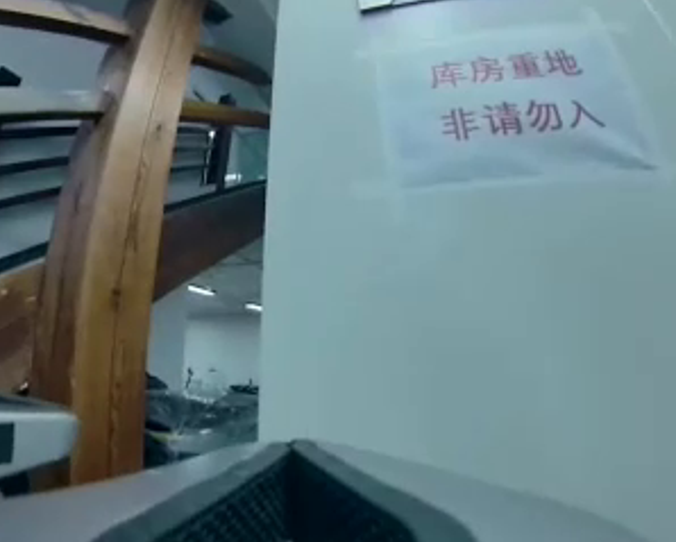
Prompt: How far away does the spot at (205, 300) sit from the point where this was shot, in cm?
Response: around 292 cm

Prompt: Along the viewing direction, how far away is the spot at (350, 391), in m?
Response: around 0.32 m

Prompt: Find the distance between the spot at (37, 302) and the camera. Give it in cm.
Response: around 45 cm

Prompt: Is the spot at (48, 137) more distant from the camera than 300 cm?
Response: no

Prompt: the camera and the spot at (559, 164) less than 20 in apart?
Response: yes

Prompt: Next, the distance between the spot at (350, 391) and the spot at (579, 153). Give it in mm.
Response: around 332 mm

